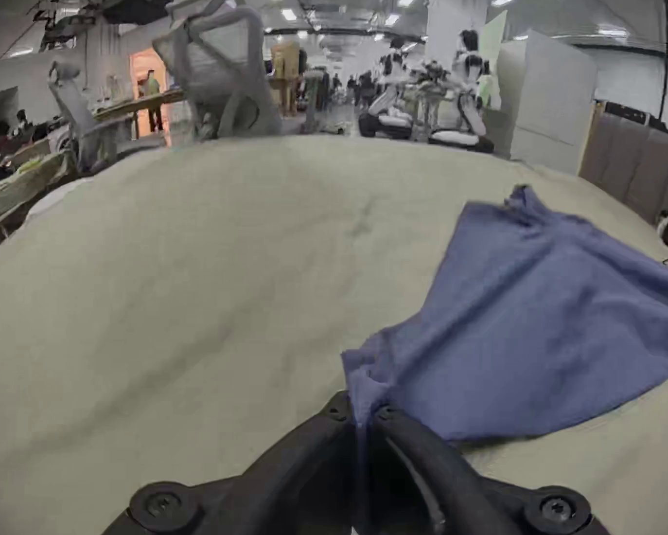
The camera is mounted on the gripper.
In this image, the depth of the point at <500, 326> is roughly 17 centimeters.
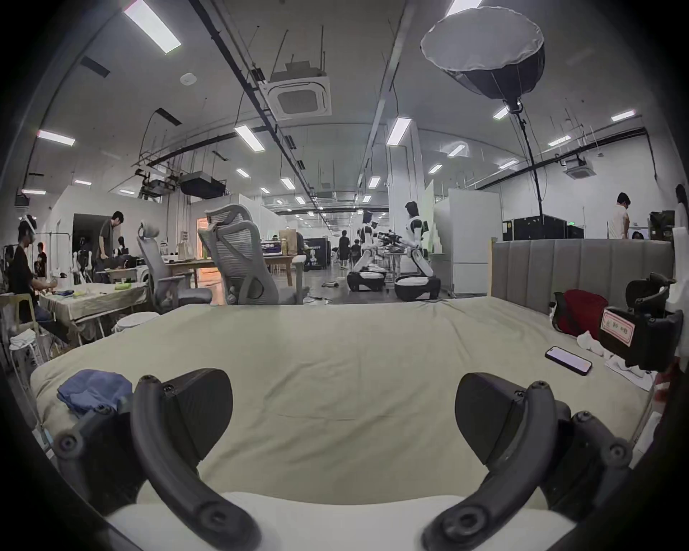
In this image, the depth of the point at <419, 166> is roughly 536 centimeters.
